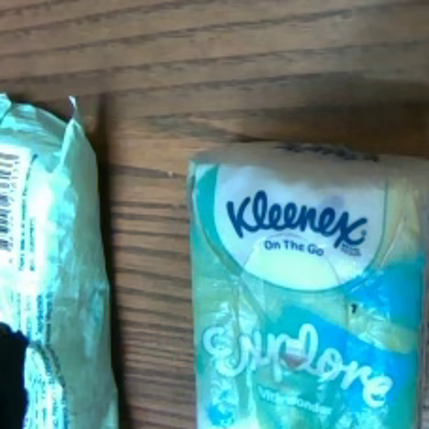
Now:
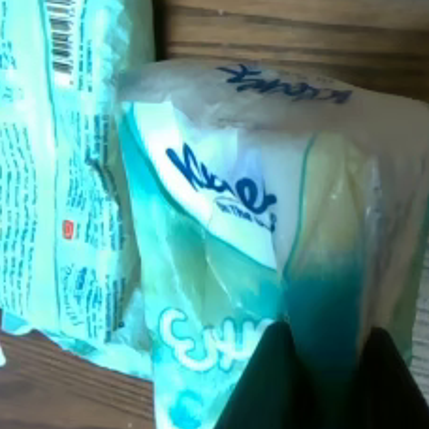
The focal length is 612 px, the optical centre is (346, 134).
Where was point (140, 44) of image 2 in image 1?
[85, 213]
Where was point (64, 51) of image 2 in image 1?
[3, 227]
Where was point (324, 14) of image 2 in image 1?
hidden
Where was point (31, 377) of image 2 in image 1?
out of view
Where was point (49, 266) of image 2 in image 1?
out of view
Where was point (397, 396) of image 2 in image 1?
on the gripper
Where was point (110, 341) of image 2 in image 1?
out of view
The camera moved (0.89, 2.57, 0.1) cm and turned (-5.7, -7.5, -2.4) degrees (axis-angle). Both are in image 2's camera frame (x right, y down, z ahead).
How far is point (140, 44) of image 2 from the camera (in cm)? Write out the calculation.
Match in image 1: (85, 213)
Lens distortion: small
Corrected for the turn = (85, 213) rotated by (5.7, 7.5, 2.4) degrees = (175, 141)
Disparity in y = 141 - 44 = 97 px
Pixels from centre = 141 - 134 = 7 px
Depth = (focal length * move down - pixels from centre * move ahead) / disparity = (612 * 2.57 - 7 * 0.1) / 97 = (1572.84 - 0.7) / 97 = 1572.14 / 97 = 16.2 cm
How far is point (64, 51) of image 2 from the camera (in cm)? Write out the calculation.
Match in image 1: (3, 227)
Lens distortion: small
Corrected for the turn = (3, 227) rotated by (5.7, 7.5, 2.4) degrees = (102, 150)
Disparity in y = 150 - 51 = 99 px
Pixels from centre = 150 - 134 = 16 px
Depth = (focal length * move down - pixels from centre * move ahead) / disparity = (612 * 2.57 - 16 * 0.1) / 99 = (1572.84 - 1.6) / 99 = 1571.24 / 99 = 15.9 cm
